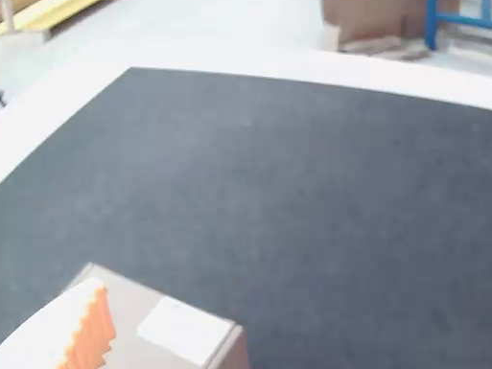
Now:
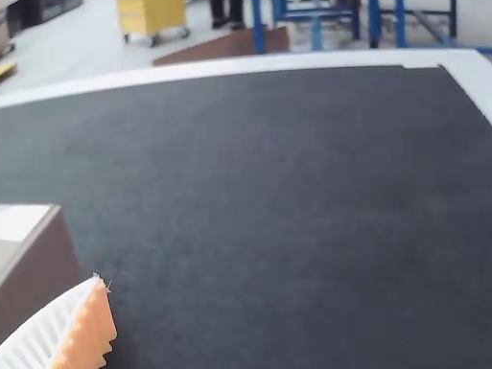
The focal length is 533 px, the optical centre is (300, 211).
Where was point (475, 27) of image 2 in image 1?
out of view
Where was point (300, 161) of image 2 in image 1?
[468, 255]
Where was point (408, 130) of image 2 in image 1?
out of view
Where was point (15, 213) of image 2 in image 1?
[194, 321]
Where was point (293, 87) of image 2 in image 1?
[473, 135]
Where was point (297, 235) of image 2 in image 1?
[450, 356]
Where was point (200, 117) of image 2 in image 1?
[379, 158]
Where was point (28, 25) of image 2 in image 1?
out of view
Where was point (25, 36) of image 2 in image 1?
out of view
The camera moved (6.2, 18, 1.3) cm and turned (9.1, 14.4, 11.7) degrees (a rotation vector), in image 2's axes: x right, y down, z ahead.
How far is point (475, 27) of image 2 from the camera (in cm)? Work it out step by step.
In image 1: out of view, so can't triangulate
Depth ≈ 450.4 cm
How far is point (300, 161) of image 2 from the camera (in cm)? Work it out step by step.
In image 1: (468, 255)
Lens distortion: too large to triangulate
Depth ≈ 60.8 cm
